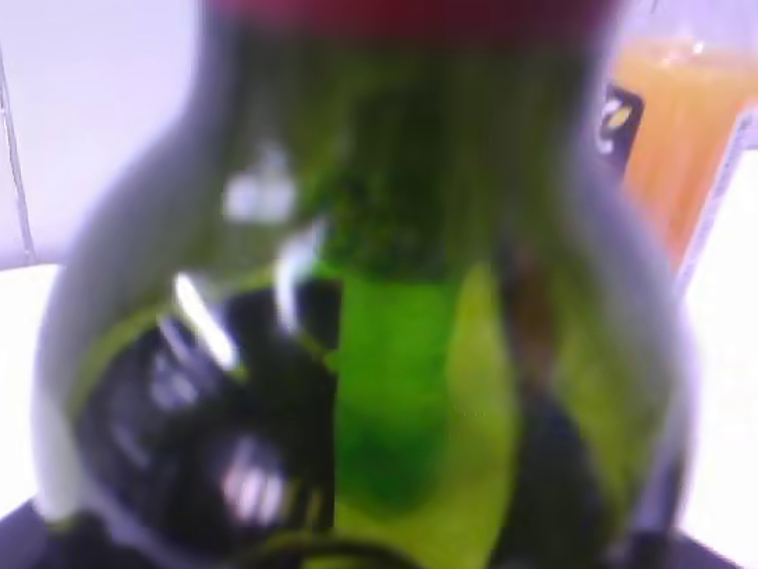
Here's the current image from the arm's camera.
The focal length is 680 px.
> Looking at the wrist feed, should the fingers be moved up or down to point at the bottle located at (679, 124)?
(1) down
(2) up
2
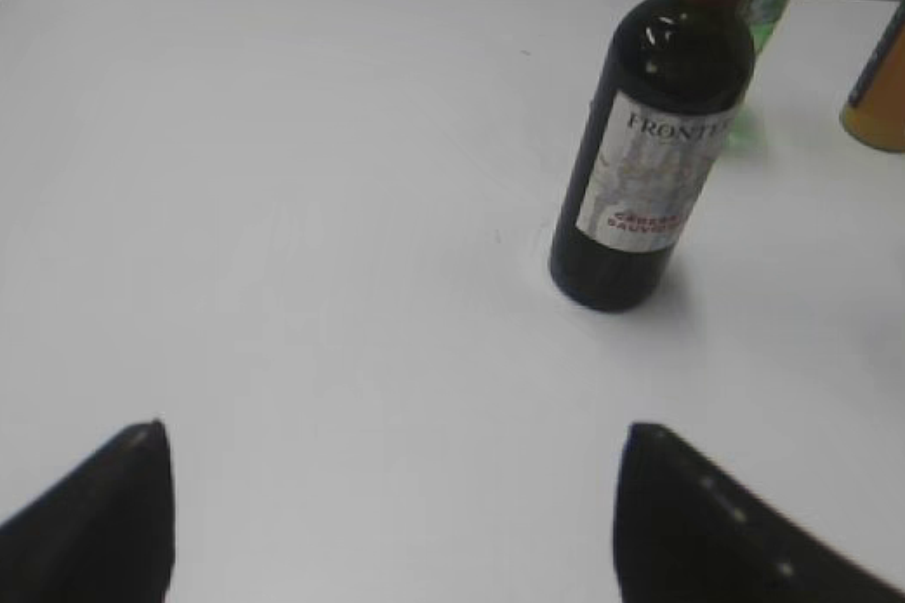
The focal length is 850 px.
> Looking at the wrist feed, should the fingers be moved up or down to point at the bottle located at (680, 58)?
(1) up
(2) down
1
